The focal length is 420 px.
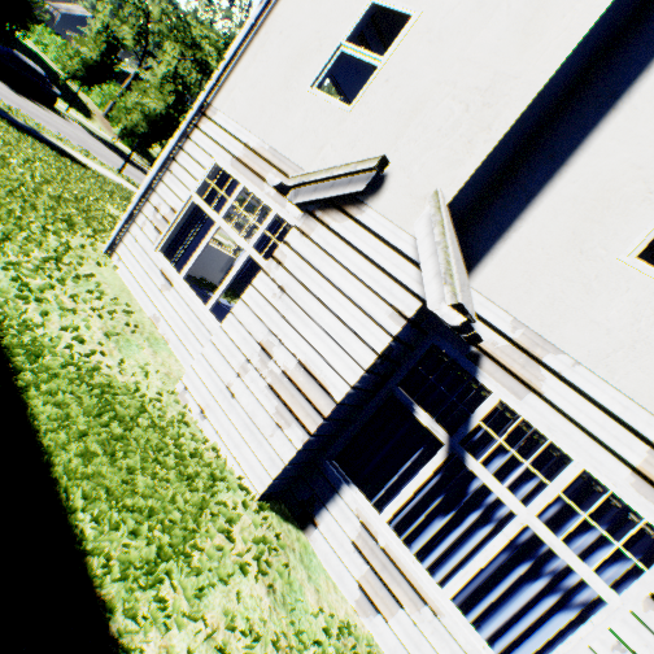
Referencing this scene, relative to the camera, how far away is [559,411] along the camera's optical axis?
392 centimetres

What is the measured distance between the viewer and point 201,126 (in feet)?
25.1

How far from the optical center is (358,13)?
6.35 metres

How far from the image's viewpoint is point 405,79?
18.7 feet

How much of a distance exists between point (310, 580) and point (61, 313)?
441 centimetres

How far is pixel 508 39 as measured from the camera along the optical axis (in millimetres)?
4416

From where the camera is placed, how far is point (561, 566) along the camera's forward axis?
382 cm

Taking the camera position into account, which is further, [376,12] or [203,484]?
[376,12]

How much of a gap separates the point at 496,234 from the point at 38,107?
30.4 metres

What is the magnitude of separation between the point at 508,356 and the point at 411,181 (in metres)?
2.13

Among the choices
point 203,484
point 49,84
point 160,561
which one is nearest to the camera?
point 160,561

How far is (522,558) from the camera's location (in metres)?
4.12

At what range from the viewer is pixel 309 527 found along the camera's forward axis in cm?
489

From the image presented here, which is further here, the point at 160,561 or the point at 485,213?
the point at 485,213

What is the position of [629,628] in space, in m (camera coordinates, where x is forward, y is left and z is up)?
(3.31, -2.50, -2.50)

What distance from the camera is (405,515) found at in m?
4.67

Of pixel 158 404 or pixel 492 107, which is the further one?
pixel 158 404

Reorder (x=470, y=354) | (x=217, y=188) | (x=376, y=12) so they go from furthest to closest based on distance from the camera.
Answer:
(x=376, y=12), (x=217, y=188), (x=470, y=354)

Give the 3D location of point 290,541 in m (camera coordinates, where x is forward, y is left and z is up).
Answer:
(4.49, 0.41, -2.39)

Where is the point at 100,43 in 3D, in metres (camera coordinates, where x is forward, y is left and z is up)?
(27.98, 14.74, 18.38)

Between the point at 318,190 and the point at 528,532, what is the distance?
14.4 feet

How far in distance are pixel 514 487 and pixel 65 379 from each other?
4.77 meters

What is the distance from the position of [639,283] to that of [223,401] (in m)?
4.60
